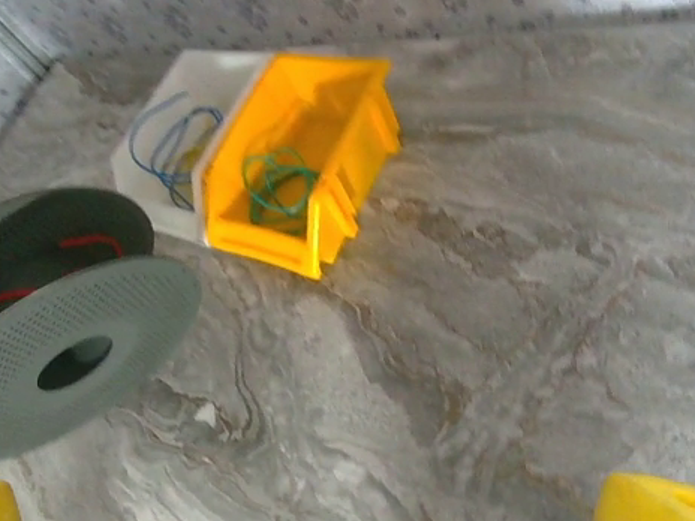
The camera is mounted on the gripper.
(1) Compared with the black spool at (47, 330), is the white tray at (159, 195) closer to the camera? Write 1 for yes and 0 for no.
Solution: 0
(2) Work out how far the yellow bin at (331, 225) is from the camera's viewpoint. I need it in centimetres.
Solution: Roughly 47.0 centimetres
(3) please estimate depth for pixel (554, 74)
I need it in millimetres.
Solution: Roughly 517 millimetres
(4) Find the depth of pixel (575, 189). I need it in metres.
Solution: Roughly 0.456 metres
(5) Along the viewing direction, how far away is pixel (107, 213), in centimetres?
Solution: Roughly 38.8 centimetres
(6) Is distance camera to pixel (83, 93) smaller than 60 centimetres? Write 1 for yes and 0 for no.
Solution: 0
